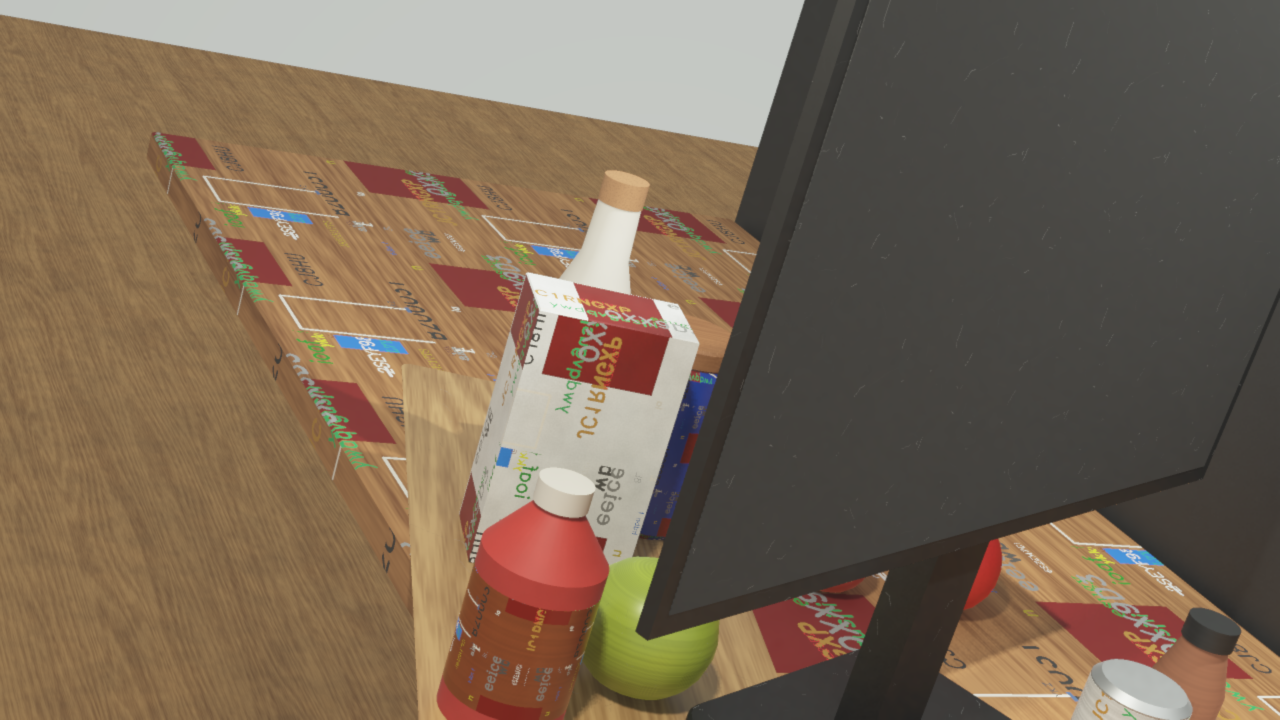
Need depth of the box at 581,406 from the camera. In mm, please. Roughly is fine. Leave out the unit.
1126
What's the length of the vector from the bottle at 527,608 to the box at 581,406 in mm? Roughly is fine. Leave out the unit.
208
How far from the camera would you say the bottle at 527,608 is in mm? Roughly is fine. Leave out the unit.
945
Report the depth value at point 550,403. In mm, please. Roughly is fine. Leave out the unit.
1122
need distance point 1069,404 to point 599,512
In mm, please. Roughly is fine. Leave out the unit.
301
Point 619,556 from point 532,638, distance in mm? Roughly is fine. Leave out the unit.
225
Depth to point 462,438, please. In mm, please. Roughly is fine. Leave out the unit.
1329
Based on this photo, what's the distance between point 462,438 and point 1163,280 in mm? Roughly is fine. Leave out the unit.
518
